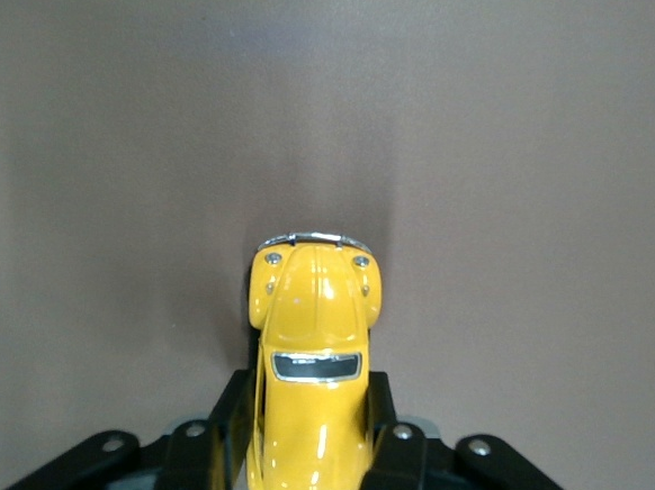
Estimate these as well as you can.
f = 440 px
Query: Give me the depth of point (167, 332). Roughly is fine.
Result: I'd say 161 millimetres.
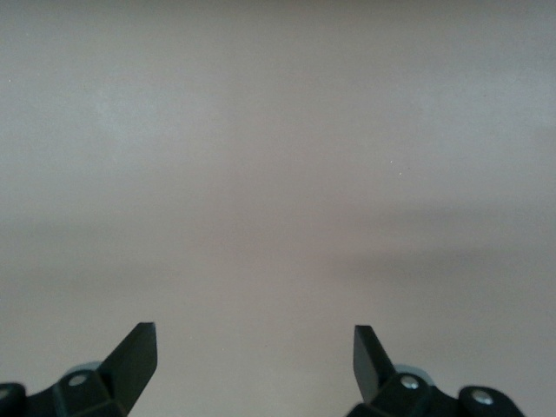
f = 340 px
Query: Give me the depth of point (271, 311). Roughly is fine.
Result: I'd say 559 millimetres.
